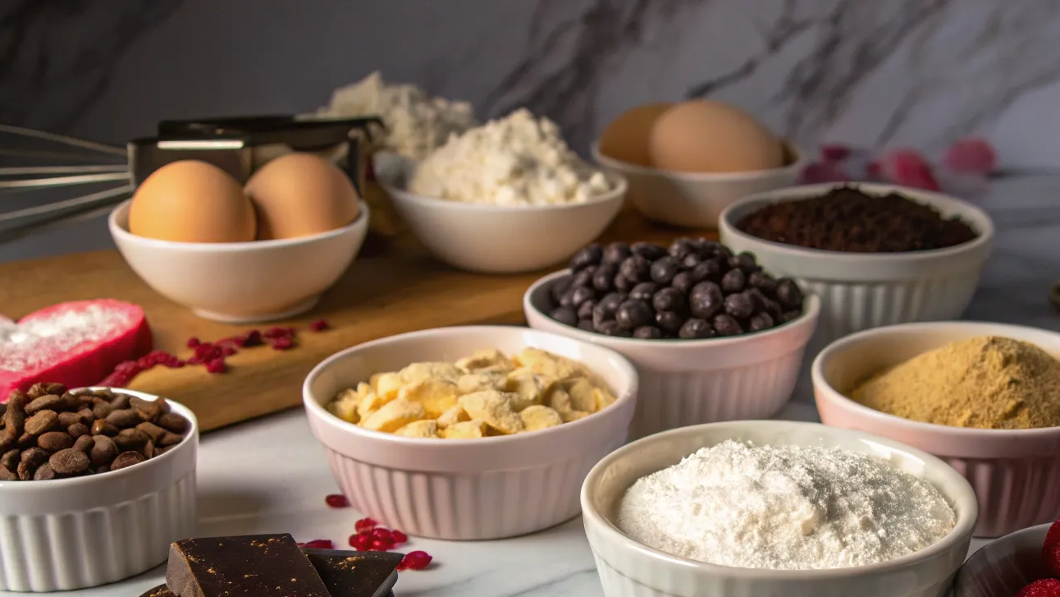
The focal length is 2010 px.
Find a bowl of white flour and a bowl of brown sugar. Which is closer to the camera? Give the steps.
Bowl of white flour: pixel (777, 547), depth ≈ 58.2 cm
Bowl of brown sugar: pixel (990, 408), depth ≈ 68.3 cm
Compare the depths: 58.2 < 68.3
Answer: bowl of white flour
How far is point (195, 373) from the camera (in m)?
0.764
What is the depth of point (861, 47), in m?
1.228
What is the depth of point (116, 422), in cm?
64.8
